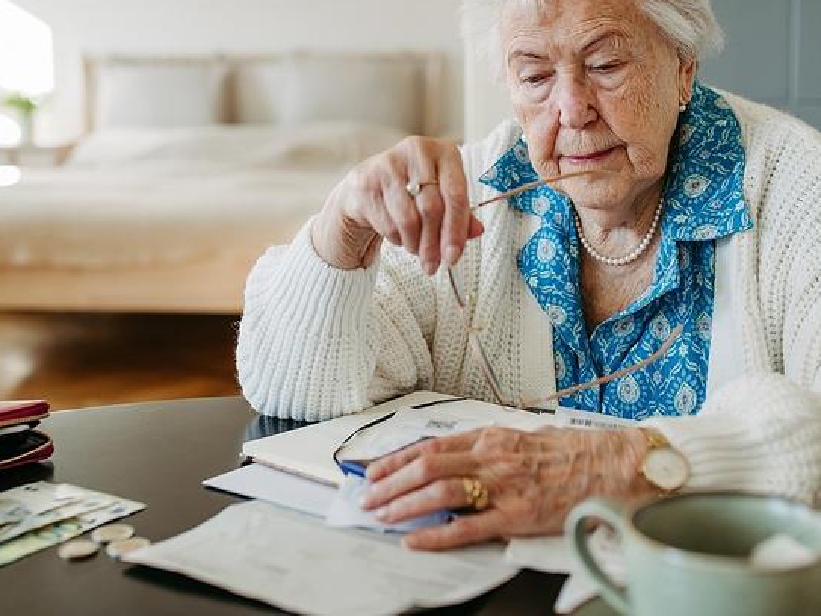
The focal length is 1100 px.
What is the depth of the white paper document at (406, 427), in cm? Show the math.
Edges: (242, 457), (555, 421)
Actual size ≈ 28.5 cm
Apparent size = sqrt((555 - 242)^2 + (457 - 421)^2) = 315 px
Distance = focal length * actual size / apparent size = 1100 * 28.5 / 315 = 99.5 cm
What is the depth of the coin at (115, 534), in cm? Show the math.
Edges: (91, 537), (133, 528)
Actual size ≈ 3.1 cm
Apparent size = sqrt((133 - 91)^2 + (537 - 528)^2) = 43 px
Distance = focal length * actual size / apparent size = 1100 * 3.1 / 43 = 79.3 cm
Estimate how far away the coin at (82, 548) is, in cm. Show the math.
Edges: (58, 556), (99, 544)
Actual size ≈ 3.0 cm
Apparent size = sqrt((99 - 58)^2 + (556 - 544)^2) = 43 px
Distance = focal length * actual size / apparent size = 1100 * 3.0 / 43 = 76.7 cm
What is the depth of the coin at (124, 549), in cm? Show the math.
Edges: (105, 553), (149, 540)
Actual size ≈ 3.2 cm
Apparent size = sqrt((149 - 105)^2 + (553 - 540)^2) = 46 px
Distance = focal length * actual size / apparent size = 1100 * 3.2 / 46 = 76.5 cm
